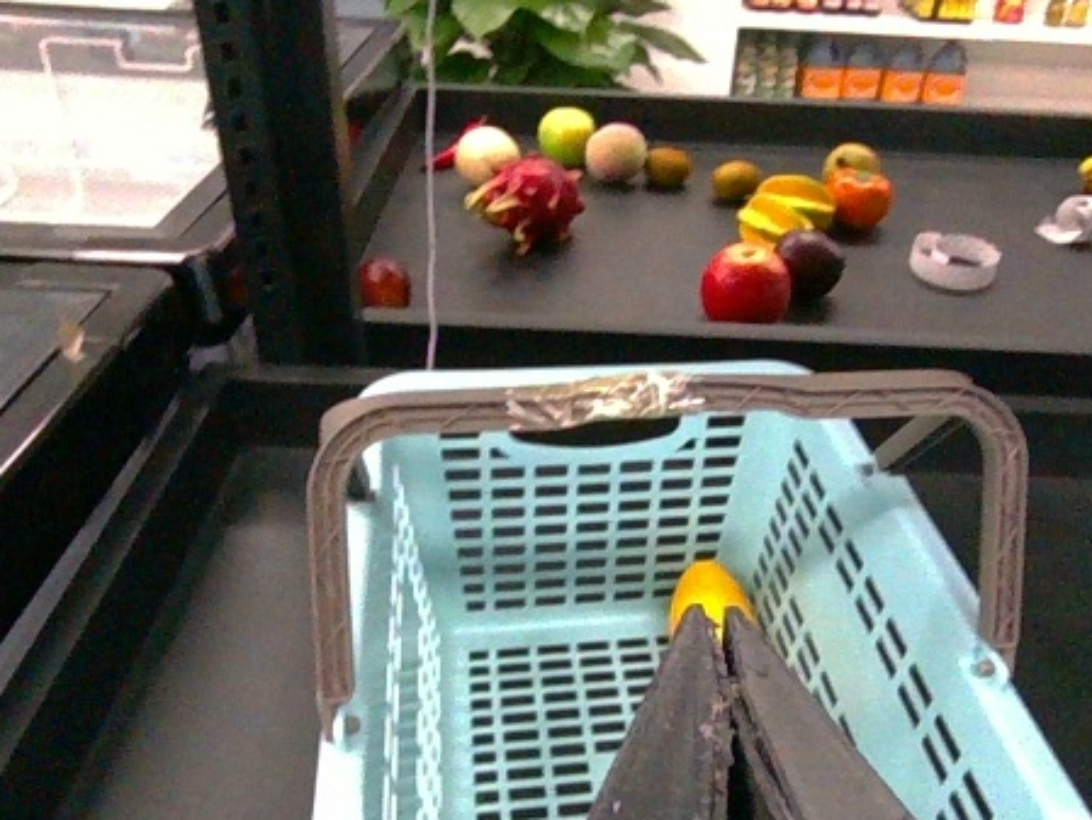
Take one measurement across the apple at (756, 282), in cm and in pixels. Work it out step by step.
Real size ~ 9.6 cm
Endpoints: (701, 282), (791, 282)
Apparent size = 791 - 701 = 90 px
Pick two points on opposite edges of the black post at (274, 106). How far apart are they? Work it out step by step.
Real size ~ 9.5 cm
Endpoints: (215, 114), (341, 99)
Apparent size = sqrt((341 - 215)**2 + (114 - 99)**2) = 127 px
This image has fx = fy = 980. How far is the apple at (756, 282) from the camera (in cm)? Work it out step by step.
Depth = focal length * real size / apparent size = 980 * 9.6 / 90 = 104.5 cm
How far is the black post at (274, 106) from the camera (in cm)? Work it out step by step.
Depth = focal length * real size / apparent size = 980 * 9.5 / 127 = 73.3 cm
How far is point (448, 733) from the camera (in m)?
0.621
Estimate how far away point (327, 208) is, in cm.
80.3
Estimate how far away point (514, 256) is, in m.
1.188
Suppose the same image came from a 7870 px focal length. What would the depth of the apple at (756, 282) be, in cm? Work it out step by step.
Depth = focal length * real size / apparent size = 7870 * 9.6 / 90 = 839.5 cm
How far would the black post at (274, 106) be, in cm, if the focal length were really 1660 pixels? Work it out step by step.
Depth = focal length * real size / apparent size = 1660 * 9.5 / 127 = 124.2 cm
